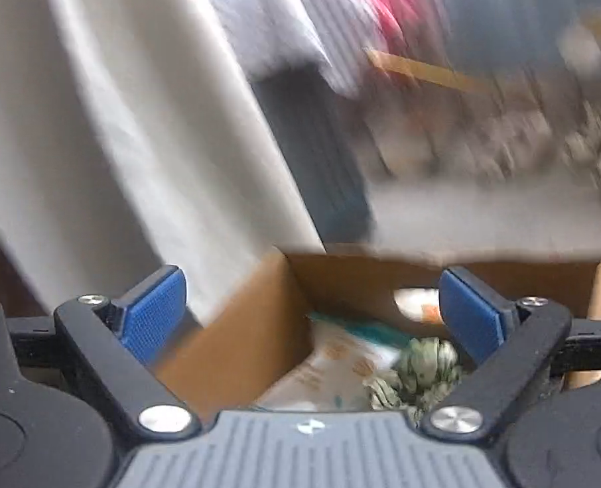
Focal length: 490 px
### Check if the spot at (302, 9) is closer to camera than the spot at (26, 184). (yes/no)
No

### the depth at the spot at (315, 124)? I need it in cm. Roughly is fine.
122 cm

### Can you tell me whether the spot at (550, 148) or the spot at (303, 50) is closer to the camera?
The spot at (303, 50)

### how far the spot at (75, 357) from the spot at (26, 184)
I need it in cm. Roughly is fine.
72 cm

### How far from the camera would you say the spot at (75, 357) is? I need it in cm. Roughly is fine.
8 cm

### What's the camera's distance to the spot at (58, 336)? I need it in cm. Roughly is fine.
8 cm

